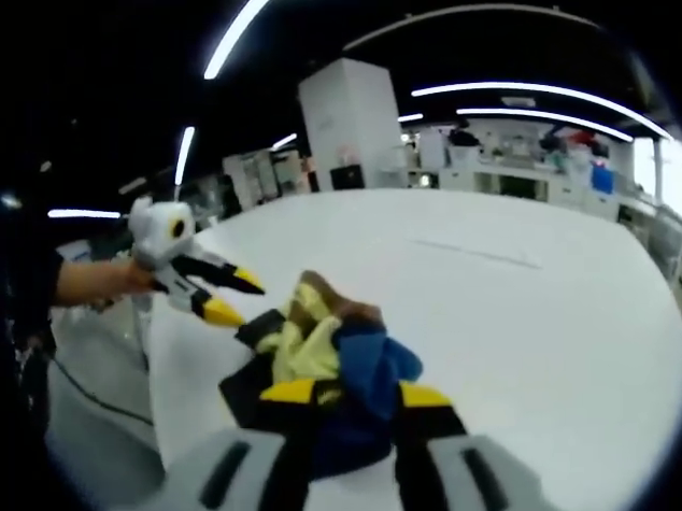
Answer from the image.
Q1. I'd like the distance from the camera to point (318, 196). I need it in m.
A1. Roughly 1.469 m.

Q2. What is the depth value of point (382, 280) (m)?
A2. Approximately 0.359 m.

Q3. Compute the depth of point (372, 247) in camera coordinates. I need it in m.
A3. Depth: 0.489 m.

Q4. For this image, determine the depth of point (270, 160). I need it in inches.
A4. Point (270, 160) sits about 218.0 in away.

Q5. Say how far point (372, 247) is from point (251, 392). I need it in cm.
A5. Looks like 37.3 cm.

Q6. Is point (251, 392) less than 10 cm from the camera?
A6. Nope

